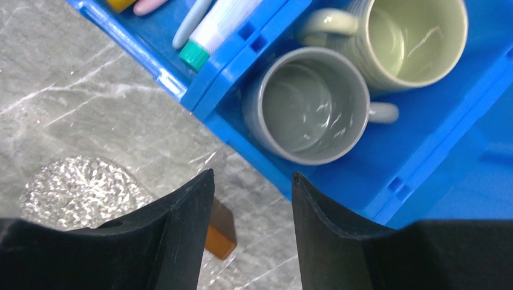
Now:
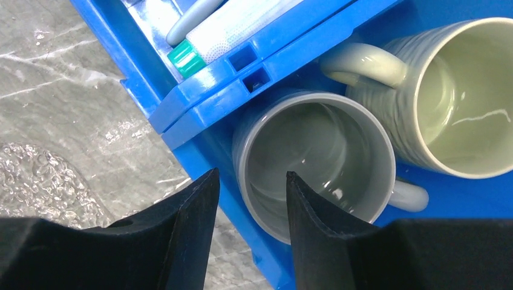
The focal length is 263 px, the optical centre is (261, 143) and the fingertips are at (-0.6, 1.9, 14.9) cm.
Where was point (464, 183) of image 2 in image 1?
[424, 91]
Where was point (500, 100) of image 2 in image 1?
[431, 24]
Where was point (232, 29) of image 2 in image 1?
[223, 24]
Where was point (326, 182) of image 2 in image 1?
[324, 124]
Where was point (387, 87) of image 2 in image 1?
[347, 37]
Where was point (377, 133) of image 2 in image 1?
[349, 72]
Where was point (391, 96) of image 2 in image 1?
[351, 43]
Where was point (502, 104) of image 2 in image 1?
[433, 24]
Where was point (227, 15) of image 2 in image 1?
[217, 14]
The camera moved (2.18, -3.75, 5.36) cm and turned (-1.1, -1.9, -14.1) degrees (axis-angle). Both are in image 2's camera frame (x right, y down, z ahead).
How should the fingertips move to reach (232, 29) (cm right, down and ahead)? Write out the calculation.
Same point in image 1: (223, 24)
Lens distortion: small
Without the rotation = (223, 24) rotated by (1.1, 1.9, 14.1) degrees = (262, 14)
Disparity in x = 262 - 232 = 30 px
Pixels from centre = 262 - 261 = 1 px
Depth = (focal length * move right - pixels from centre * move ahead) / disparity = (263 * 2.18 - 1 * 5.36) / 30 = (573.34 - 5.36) / 30 = 567.98 / 30 = 18.9 cm
Right of the camera = (x - centre x) * depth / focal length = (232 - 261) * 18.9 / 263 = -2.1 cm
Down from the camera = (y - centre y) * depth / focal length = (29 - 143) * 18.9 / 263 = -8.2 cm
Offset = (right, down, depth) - fingertips = (-2.1, -8.2, 18.9) - (-0.6, 1.9, 14.9) = (-1.5, -10.1, 4.0) cm
Is that point where the fingertips would close? no
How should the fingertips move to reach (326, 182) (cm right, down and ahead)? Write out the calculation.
Same point in image 1: (324, 124)
Lens distortion: small
Without the rotation = (324, 124) rotated by (1.1, 1.9, 14.1) degrees = (337, 136)
Disparity in y = 136 - 182 = -46 px
Pixels from centre = 136 - 143 = -7 px
Depth = (focal length * move down - pixels from centre * move ahead) / disparity = (263 * (-3.75) - (-7) * 5.36) / (-46) = (-986.25 - (-37.52)) / (-46) = -948.73 / (-46) = 20.6 cm
Right of the camera = (x - centre x) * depth / focal length = (326 - 261) * 20.6 / 263 = 5.1 cm
Down from the camera = (y - centre y) * depth / focal length = (182 - 143) * 20.6 / 263 = 3.1 cm
Offset = (right, down, depth) - fingertips = (5.1, 3.1, 20.6) - (-0.6, 1.9, 14.9) = (5.7, 1.2, 5.7) cm
Is that point where the fingertips would close? no
